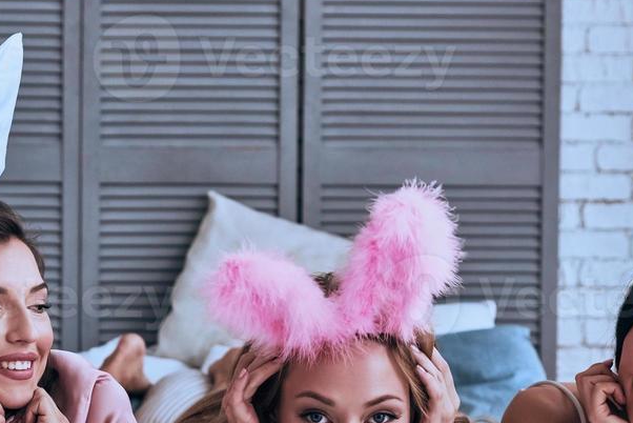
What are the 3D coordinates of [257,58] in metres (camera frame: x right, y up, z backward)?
(-0.17, 0.43, -3.63)

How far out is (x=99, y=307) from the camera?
3.52m

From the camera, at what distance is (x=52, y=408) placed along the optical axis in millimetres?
1477

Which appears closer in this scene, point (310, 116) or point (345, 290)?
point (345, 290)

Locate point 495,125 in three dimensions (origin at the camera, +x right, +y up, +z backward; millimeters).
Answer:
(511, 242, -3707)

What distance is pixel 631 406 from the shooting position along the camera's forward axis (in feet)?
5.18

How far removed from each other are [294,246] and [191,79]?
585 millimetres

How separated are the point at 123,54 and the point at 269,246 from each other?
70 centimetres

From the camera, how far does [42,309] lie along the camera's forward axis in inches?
60.9

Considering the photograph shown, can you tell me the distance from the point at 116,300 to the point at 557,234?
1.29 m

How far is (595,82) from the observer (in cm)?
377

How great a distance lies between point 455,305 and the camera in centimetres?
339

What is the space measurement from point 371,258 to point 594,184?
7.90ft

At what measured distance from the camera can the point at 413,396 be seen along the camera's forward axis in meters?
1.54

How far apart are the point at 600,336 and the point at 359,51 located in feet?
3.59

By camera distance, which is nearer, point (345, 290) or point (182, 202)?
point (345, 290)

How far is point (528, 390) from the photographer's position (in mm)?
1718

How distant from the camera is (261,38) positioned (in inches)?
143

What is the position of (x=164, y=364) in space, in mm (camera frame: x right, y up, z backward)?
(-385, -387, -3146)

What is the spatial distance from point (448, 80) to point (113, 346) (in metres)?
1.30
